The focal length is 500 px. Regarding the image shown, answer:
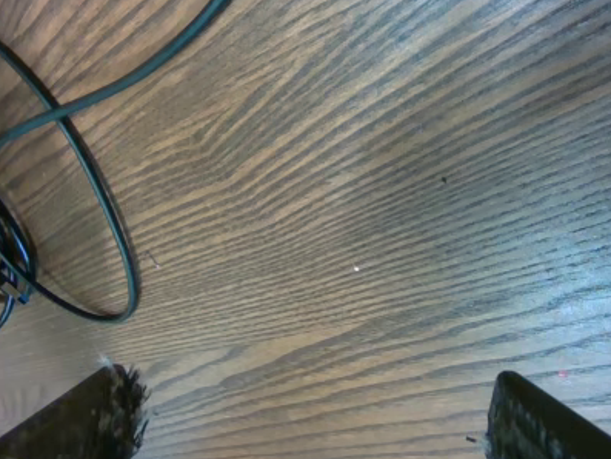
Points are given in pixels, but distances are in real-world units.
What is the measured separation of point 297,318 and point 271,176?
6.5 cm

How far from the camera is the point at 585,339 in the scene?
147 millimetres

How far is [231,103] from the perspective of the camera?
16.6 centimetres

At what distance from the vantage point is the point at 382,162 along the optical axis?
0.150m

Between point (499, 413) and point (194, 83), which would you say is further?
point (194, 83)

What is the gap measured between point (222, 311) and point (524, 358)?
129 millimetres

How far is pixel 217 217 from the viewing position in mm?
200

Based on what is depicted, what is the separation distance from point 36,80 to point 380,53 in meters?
0.155

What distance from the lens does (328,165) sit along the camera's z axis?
160 millimetres

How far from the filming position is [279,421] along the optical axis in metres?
0.258

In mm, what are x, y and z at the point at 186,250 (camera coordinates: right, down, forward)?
(-52, 9, 221)

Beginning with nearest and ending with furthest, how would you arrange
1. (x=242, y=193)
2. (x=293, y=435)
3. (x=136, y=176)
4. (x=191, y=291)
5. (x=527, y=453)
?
(x=527, y=453) < (x=242, y=193) < (x=136, y=176) < (x=191, y=291) < (x=293, y=435)

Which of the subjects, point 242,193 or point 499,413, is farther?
point 242,193

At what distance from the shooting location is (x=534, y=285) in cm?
14.6

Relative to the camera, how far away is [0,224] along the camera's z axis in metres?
0.283

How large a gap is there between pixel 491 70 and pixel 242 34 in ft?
0.244

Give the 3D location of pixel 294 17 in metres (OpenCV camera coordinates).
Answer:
(-0.003, -0.060, 0.139)

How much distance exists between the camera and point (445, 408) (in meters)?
0.192

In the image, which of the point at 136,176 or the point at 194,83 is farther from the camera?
the point at 136,176

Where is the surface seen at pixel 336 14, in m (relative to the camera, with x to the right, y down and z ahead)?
(0.008, -0.058, 0.133)

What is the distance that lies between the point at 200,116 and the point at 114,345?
0.615 ft

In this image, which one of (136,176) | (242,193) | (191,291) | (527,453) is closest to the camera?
(527,453)

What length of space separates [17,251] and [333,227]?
214 mm
